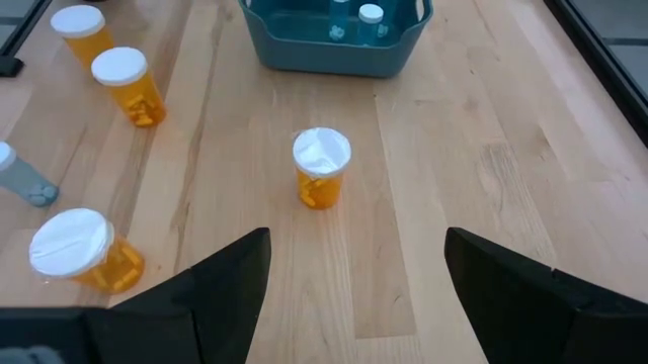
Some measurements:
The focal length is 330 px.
Input: Can you tell me the distance from the gripper's fingers to the close white cap at <320, 147>?
Output: 0.152m
Input: How much lateral travel brings the tool tip in line with the small bottle at <23, 181>?
Output: 0.253m to the left
Input: In the approach direction, what's the distance between the fingertips and the small bottle at <23, 181>?
Output: 0.148m
